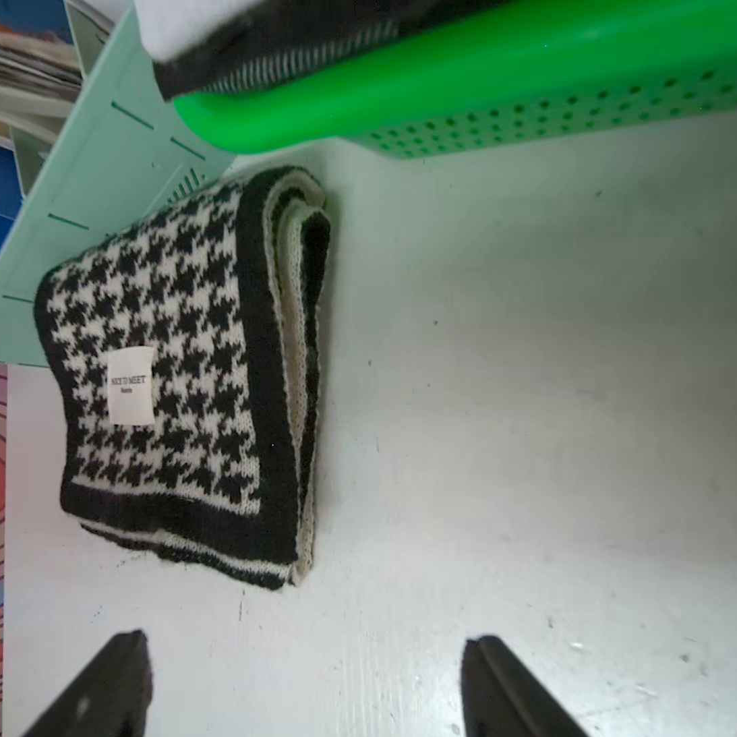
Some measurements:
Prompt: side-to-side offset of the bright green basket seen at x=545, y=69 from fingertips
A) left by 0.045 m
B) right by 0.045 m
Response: B)

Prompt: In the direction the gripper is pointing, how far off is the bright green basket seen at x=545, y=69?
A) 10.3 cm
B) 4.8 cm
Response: B)

